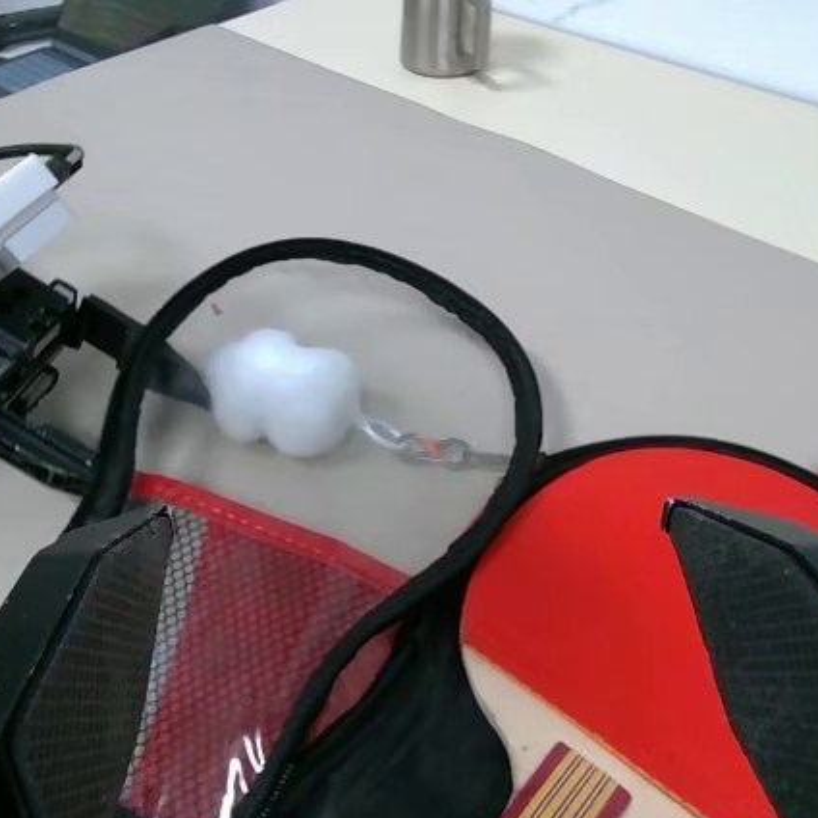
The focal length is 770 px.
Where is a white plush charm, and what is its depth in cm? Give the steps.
Location: (290, 394)
Opposite edges: (206, 370), (360, 415)
Size in pixels = √((360 − 206)² + (415 − 370)²) = 160 px
Physical size ≈ 7.0 cm
Depth = focal length × physical size / size in pixels = 770 × 7.0 / 160 = 33.7 cm
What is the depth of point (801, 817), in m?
0.075
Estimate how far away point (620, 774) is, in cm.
24.2
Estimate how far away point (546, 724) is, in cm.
25.3
